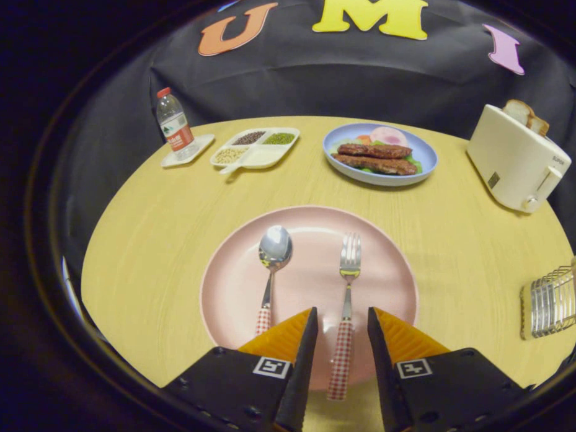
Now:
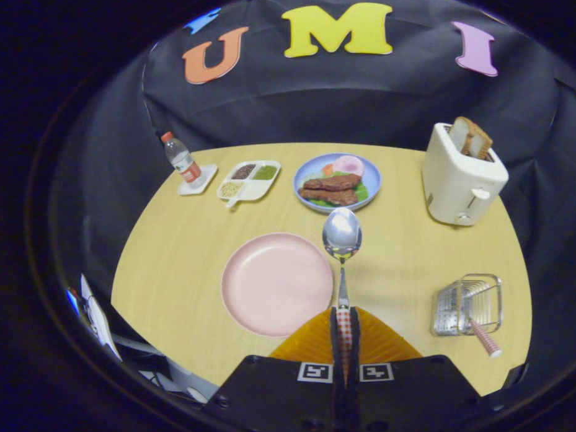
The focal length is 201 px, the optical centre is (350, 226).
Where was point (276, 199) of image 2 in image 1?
[296, 167]
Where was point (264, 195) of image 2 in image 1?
[278, 161]
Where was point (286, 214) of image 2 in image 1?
[313, 184]
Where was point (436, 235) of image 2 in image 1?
[502, 222]
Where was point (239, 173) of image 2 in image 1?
[243, 140]
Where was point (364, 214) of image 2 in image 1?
[425, 190]
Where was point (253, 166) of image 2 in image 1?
[263, 133]
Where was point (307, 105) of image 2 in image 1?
[332, 78]
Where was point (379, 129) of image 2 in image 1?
[408, 112]
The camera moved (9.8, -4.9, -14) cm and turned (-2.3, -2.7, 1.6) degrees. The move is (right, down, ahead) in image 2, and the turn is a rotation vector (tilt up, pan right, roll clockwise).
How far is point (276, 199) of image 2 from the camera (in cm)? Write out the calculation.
In image 1: (296, 167)
Lens distortion: too large to triangulate
Depth by eye: about 44.8 cm
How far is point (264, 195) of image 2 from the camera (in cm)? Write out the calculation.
In image 1: (278, 161)
Lens distortion: too large to triangulate
Depth by eye: about 45.4 cm
